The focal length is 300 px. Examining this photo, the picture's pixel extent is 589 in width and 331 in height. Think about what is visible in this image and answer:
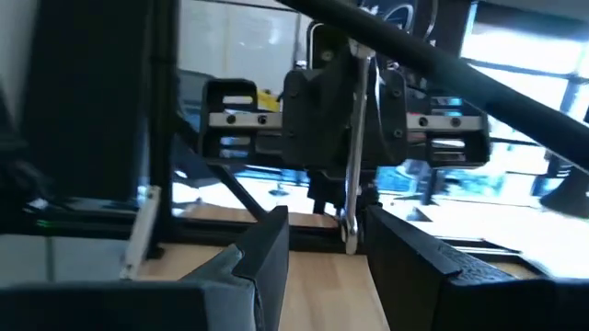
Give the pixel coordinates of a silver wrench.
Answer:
[355,146]

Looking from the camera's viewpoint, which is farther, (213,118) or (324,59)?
(324,59)

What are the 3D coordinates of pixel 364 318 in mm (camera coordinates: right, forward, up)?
(90, 412, -213)

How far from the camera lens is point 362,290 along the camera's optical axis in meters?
0.47

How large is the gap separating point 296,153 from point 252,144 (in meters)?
0.04

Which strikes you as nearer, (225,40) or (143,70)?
(143,70)

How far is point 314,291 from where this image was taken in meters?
0.46

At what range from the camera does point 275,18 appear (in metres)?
2.44

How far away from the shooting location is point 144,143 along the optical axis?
50.0 cm

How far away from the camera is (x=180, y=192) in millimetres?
536

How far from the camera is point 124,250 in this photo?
0.52m

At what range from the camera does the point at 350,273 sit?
0.52 metres

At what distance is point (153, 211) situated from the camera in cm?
49.1

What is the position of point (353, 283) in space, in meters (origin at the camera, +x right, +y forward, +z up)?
(0.088, 0.488, -0.193)

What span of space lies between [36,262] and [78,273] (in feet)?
0.29

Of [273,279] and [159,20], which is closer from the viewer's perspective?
[273,279]

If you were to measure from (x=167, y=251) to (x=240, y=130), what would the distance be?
410 millimetres

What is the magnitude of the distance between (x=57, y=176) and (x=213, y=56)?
83.45 inches
